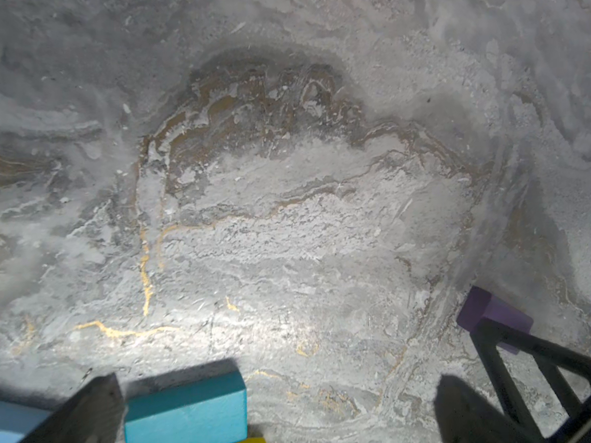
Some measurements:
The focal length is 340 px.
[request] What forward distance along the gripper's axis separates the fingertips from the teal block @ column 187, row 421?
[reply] About 4.2 cm.
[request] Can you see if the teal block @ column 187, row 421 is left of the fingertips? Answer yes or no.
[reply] Yes
